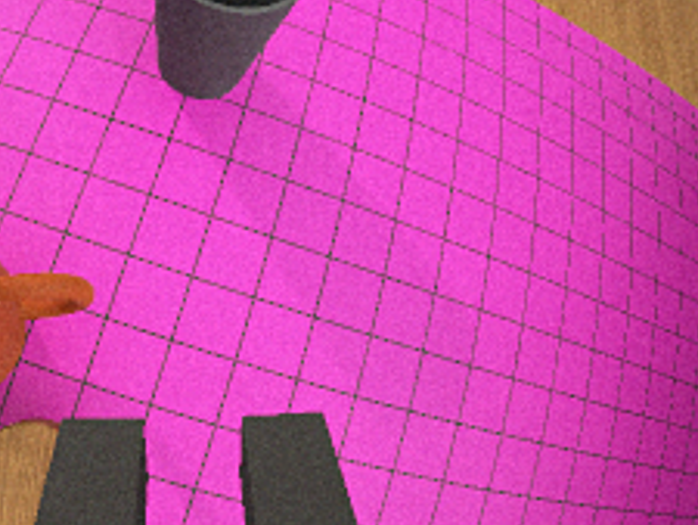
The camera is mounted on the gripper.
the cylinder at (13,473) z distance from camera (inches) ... 8.3
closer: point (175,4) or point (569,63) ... point (175,4)
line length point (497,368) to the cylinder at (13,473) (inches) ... 10.9
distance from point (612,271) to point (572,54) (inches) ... 7.1
